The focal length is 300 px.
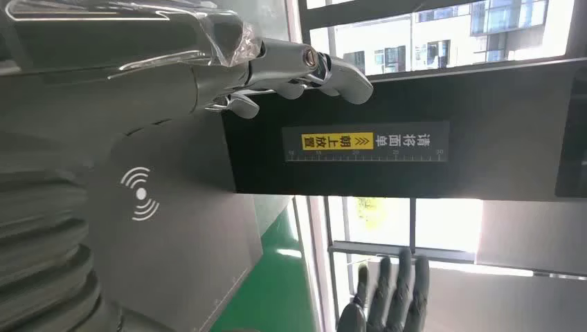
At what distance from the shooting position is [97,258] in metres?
0.247
